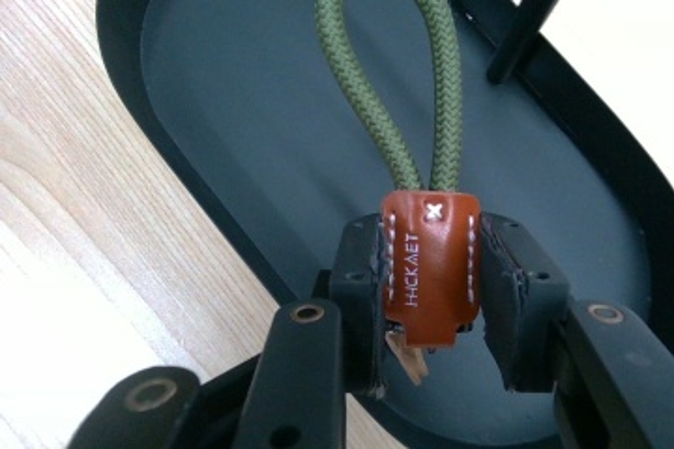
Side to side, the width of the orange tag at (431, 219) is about 1.9 cm.
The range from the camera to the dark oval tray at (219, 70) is 19.4 cm.
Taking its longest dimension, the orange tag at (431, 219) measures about 3.2 cm.
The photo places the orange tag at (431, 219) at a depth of 8.2 cm.
